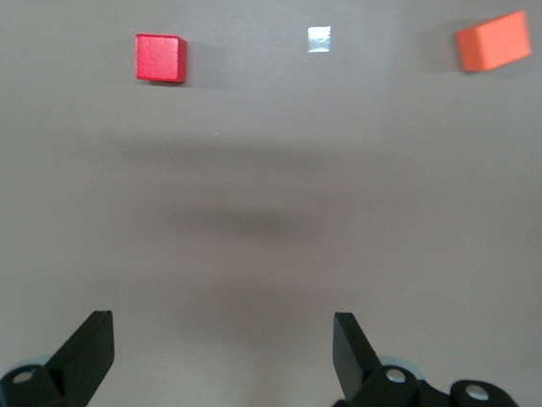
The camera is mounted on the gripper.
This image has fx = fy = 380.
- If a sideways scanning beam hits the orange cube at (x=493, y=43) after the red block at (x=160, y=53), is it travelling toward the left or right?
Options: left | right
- right
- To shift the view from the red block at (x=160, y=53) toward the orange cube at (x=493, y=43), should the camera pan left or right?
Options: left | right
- right
